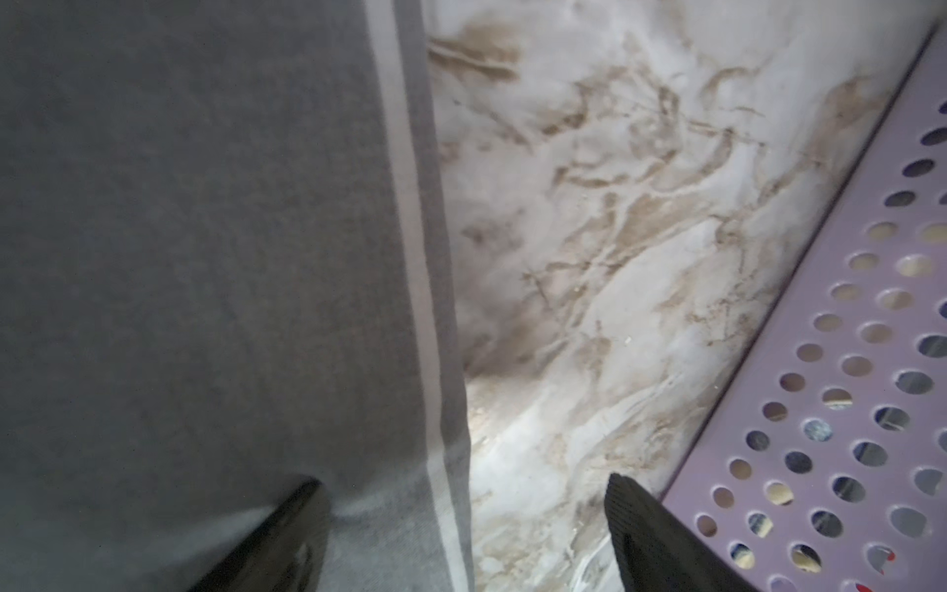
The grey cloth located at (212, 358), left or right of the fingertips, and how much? 2.3 inches left
